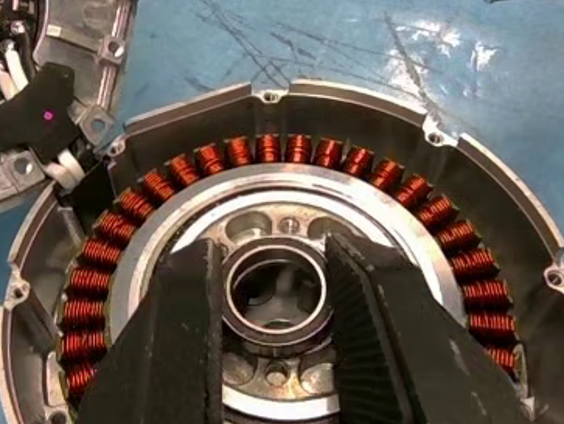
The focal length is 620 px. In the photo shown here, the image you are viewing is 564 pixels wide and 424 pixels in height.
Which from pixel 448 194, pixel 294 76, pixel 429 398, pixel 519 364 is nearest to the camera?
pixel 429 398

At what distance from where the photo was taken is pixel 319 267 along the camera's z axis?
0.349 ft

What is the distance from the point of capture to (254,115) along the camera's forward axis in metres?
0.132

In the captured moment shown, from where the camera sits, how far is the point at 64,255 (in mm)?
116

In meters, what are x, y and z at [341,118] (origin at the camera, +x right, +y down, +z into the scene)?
(0.012, -0.020, 0.131)

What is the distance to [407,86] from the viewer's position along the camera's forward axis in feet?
0.591

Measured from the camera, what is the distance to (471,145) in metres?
0.121

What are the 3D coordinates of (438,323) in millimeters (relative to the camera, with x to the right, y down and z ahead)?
(19, 14, 78)

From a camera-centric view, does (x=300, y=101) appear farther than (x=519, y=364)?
Yes

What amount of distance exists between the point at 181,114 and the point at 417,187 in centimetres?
5.0

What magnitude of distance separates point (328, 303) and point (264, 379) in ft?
0.053

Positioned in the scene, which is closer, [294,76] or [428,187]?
[428,187]

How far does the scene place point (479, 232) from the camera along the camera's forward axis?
0.121m

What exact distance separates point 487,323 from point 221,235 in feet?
0.158

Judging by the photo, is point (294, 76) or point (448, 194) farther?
point (294, 76)

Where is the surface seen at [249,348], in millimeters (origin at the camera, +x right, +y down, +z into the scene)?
(-5, 22, 99)

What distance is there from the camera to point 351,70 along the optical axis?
0.183m

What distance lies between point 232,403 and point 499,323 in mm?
47

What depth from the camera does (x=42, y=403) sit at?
3.81 inches

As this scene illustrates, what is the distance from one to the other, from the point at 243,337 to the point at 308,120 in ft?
0.179

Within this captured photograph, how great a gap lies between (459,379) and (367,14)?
0.154 metres

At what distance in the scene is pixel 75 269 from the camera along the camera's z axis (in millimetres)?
112

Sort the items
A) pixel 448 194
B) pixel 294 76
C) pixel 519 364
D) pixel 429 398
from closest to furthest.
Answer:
pixel 429 398 < pixel 519 364 < pixel 448 194 < pixel 294 76
